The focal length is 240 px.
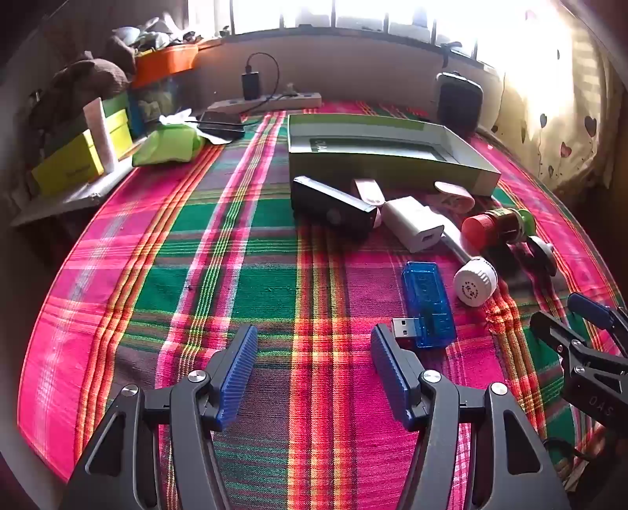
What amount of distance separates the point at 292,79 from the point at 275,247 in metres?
0.60

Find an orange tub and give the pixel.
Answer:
(165, 63)

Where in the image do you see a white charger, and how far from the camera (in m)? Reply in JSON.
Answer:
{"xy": [416, 228], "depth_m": 0.151}

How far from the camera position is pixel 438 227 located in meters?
0.15

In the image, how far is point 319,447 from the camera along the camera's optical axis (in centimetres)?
8.7

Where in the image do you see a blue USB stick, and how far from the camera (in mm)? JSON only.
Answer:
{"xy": [428, 310], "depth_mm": 120}

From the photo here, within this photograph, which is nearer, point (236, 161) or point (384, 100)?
point (236, 161)

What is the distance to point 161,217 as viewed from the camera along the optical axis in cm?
19.4

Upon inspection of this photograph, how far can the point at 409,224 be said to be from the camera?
155 mm

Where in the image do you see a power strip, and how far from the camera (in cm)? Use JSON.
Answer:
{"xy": [271, 105], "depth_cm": 42.9}

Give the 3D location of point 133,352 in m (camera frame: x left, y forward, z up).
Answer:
(0.109, 0.110, -0.052)

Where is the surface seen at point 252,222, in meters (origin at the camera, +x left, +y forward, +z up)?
(0.047, 0.184, 0.035)

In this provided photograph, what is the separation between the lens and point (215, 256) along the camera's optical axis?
0.16 metres

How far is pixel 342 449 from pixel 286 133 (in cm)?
36.0

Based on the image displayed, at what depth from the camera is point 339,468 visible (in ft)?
0.26

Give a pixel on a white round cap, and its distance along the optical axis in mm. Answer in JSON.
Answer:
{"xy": [475, 283], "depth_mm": 121}

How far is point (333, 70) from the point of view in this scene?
0.48 meters

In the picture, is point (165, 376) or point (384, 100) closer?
point (165, 376)

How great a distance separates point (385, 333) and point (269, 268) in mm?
85

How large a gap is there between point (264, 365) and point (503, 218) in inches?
8.06

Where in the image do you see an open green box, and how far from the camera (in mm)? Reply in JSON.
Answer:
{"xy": [393, 169], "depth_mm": 201}

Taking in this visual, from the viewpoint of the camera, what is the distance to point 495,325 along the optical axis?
12.3cm

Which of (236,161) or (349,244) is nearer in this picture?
(349,244)
